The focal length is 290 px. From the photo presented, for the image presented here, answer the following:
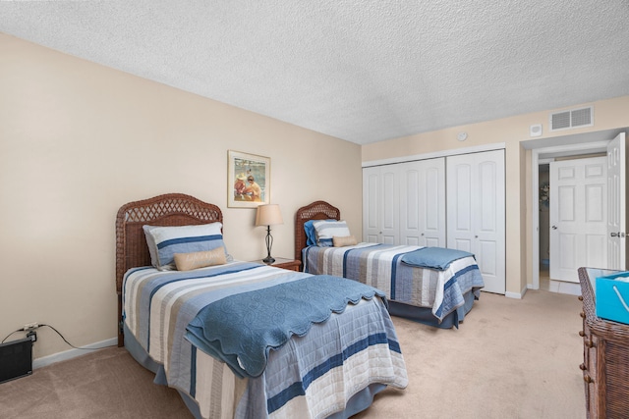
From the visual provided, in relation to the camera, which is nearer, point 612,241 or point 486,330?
point 486,330

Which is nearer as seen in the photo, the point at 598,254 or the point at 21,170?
the point at 21,170

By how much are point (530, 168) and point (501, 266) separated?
1584mm

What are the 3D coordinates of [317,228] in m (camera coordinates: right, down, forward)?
(0.05, 0.27, 4.27)

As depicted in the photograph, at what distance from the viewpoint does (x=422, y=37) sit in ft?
7.18

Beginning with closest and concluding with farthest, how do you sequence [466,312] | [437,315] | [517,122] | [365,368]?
[365,368] < [437,315] < [466,312] < [517,122]

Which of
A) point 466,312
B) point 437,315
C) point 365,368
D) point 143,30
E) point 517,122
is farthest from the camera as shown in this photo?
point 517,122

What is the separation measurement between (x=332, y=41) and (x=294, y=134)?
216 cm

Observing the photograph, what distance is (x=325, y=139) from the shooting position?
16.0ft

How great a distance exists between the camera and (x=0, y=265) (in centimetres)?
212

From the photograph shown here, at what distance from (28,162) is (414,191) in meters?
4.71

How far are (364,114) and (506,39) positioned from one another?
6.12ft

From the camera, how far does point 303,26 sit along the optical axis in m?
2.07

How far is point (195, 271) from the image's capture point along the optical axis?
2.43 meters

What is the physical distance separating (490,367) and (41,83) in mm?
4137

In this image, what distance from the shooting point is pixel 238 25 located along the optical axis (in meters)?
2.06

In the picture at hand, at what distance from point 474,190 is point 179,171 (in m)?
4.01

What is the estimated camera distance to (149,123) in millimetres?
2871

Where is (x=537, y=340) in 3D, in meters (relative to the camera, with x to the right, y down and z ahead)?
(2.06, 1.21, 2.69)

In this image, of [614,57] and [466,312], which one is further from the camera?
[466,312]

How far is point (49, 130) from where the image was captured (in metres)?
2.32

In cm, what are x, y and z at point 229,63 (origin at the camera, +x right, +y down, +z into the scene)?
(-75, -129, 258)

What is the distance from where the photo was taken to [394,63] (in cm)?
256
